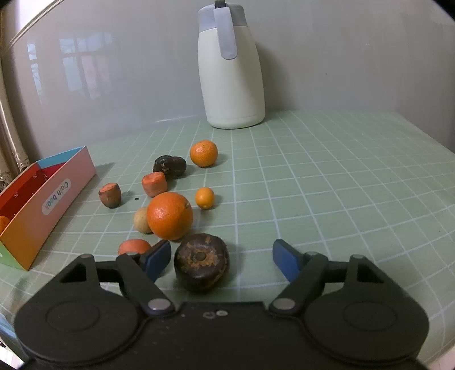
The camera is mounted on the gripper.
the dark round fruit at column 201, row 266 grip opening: 37 mm
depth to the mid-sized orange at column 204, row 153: 271 mm
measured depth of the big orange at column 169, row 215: 163 mm
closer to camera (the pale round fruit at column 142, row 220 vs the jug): the pale round fruit
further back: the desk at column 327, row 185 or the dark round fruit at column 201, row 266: the desk
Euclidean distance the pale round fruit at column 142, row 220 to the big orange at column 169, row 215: 39 mm
